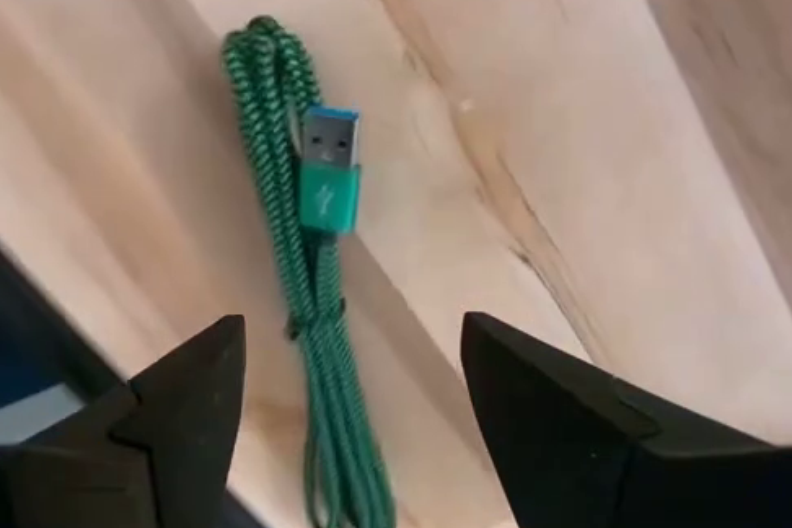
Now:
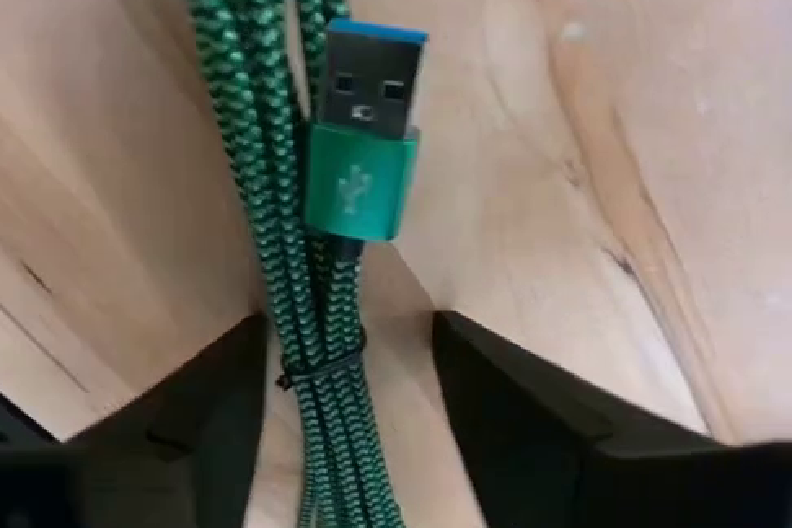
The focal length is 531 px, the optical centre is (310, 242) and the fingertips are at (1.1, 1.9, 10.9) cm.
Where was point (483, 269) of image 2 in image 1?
[425, 262]
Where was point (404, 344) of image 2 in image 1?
[379, 317]
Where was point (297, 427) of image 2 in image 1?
[303, 375]
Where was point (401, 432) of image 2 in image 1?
[380, 383]
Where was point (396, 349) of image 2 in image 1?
[373, 320]
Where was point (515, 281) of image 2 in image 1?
[447, 269]
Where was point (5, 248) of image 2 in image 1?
[118, 255]
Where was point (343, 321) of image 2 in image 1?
[327, 289]
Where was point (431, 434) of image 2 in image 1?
[400, 384]
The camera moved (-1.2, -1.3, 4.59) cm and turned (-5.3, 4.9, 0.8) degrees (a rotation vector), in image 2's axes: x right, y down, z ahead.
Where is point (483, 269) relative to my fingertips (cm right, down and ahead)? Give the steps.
Match in image 1: (425, 262)
Lens distortion: small
Corrected for the turn = (425, 262) rotated by (5.3, -4.9, -0.8) degrees = (378, 212)
Disparity in x = 378 − 483 = -105 px
Pixels from centre = 378 − 310 = 68 px
Depth = (focal length × move right − pixels from centre × move ahead) / disparity = (531 × (-1.2) − 68 × 4.59) / (-105) = (-637.2 − 312.12) / (-105) = -949.32 / (-105) = 9.0 cm
Right of the camera = (x − centre x) × depth / focal length = (483 − 310) × 9.0 / 531 = 2.9 cm
Down from the camera = (y − centre y) × depth / focal length = (269 − 242) × 9.0 / 531 = 0.5 cm
From the fingertips = (right, down, depth) − fingertips = (2.9, 0.5, 9.0) − (1.1, 1.9, 10.9) = (1.8, -1.4, -1.9) cm
Would closing now pinch that exact spot? no
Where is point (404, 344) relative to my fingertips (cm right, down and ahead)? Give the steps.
Match in image 1: (379, 317)
Lens distortion: small
Corrected for the turn = (379, 317) rotated by (5.3, -4.9, -0.8) degrees = (333, 266)
Disparity in y = 266 − 344 = -78 px
Pixels from centre = 266 − 242 = 24 px
Depth = (focal length × move down − pixels from centre × move ahead) / disparity = (531 × (-1.3) − 24 × 4.59) / (-78) = (-690.3 − 110.16) / (-78) = -800.46 / (-78) = 10.3 cm
Right of the camera = (x − centre x) × depth / focal length = (404 − 310) × 10.3 / 531 = 1.8 cm
Down from the camera = (y − centre y) × depth / focal length = (344 − 242) × 10.3 / 531 = 2.0 cm
From the fingertips = (right, down, depth) − fingertips = (1.8, 2.0, 10.3) − (1.1, 1.9, 10.9) = (0.7, 0.1, -0.6) cm
Would closing now pinch that exact spot? yes
